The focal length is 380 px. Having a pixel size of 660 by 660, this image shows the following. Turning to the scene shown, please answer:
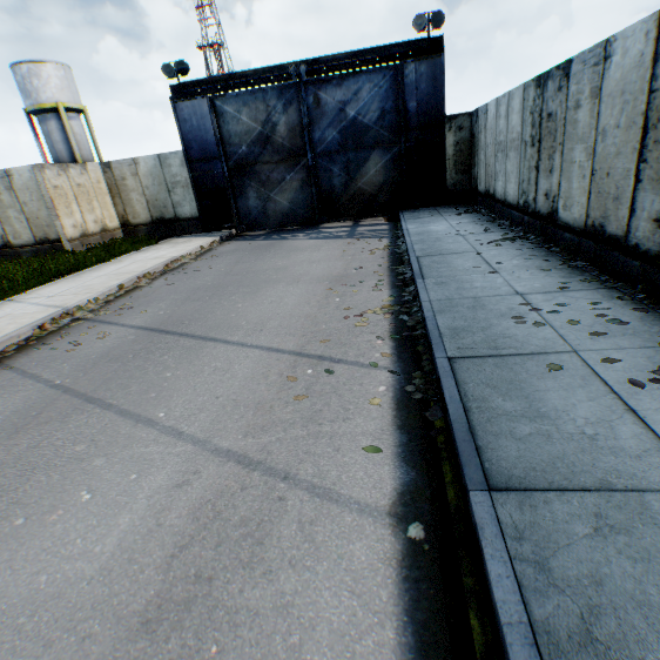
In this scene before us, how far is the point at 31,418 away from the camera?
472 centimetres

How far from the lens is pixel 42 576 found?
2.74 m

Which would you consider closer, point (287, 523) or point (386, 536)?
point (386, 536)

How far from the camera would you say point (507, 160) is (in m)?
10.4

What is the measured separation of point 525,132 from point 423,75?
280 inches

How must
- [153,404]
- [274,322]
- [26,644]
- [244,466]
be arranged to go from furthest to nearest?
1. [274,322]
2. [153,404]
3. [244,466]
4. [26,644]

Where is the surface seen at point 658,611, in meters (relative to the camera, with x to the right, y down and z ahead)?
(1.60, 1.37, 1.86)

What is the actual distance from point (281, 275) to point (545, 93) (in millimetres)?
7017

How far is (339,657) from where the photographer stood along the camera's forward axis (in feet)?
6.76

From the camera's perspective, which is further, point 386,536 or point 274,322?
point 274,322

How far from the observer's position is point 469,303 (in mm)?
5673

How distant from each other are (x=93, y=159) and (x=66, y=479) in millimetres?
38860

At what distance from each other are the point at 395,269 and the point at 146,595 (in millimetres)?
7345

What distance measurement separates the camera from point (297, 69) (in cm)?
1440

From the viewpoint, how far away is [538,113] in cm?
806

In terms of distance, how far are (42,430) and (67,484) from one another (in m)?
1.28

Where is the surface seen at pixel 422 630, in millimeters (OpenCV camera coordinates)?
(506, 1636, 2113)

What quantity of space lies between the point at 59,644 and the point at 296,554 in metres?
1.44

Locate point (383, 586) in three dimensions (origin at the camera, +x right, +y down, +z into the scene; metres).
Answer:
(0.33, 1.56, 2.35)

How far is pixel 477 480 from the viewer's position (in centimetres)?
271

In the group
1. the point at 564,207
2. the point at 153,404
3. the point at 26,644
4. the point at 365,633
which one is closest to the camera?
the point at 365,633

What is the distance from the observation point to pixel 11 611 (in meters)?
2.54

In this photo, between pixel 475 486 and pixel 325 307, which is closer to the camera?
pixel 475 486
